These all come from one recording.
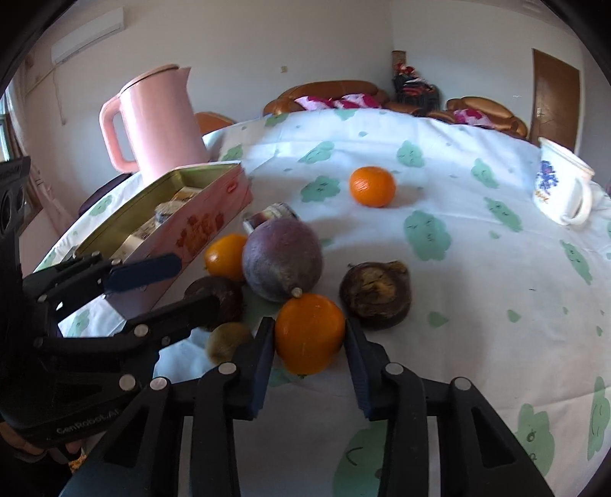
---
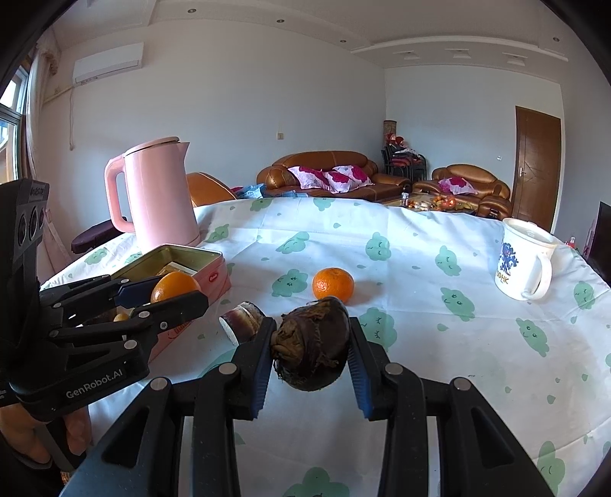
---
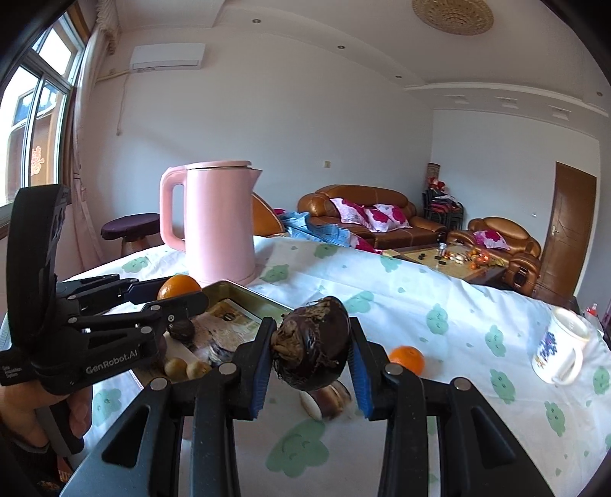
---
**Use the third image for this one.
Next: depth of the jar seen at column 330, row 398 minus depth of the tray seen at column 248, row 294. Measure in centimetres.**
approximately -14.8 centimetres

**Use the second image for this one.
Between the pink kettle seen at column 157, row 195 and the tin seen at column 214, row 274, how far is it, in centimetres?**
approximately 22.5 centimetres

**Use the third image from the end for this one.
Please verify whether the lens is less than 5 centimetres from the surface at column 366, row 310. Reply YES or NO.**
NO

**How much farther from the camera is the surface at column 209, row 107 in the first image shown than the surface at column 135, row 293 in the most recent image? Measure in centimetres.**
175.0 centimetres

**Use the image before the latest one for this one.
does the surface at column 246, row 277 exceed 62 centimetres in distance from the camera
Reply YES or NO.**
NO

